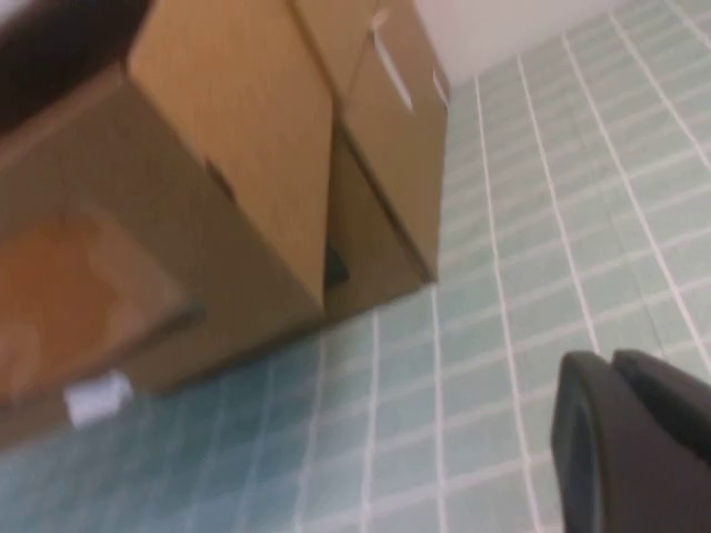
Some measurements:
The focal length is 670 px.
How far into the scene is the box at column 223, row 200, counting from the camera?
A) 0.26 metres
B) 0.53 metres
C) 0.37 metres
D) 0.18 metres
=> A)
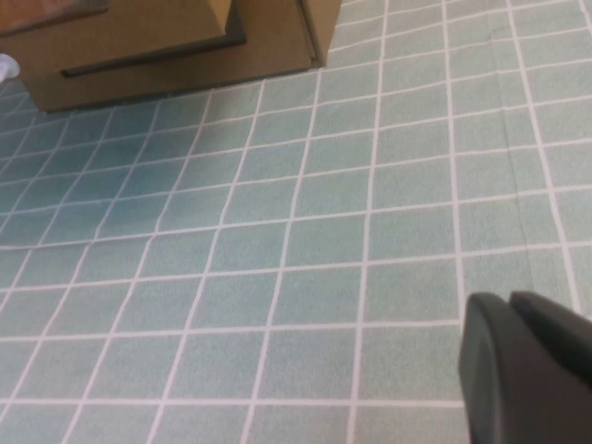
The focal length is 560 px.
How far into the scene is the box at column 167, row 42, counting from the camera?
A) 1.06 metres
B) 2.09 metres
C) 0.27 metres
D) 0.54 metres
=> C)
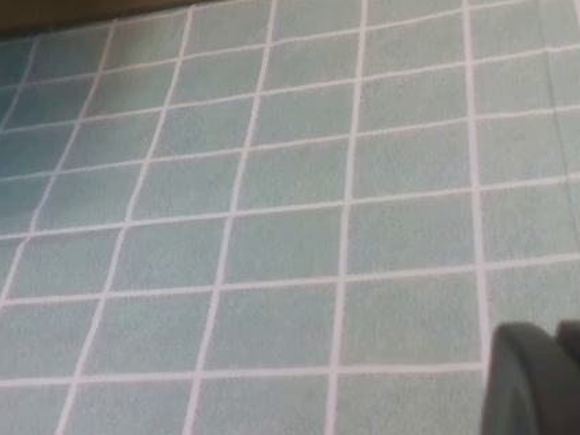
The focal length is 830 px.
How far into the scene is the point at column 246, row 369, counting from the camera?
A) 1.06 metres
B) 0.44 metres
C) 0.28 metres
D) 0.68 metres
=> C)
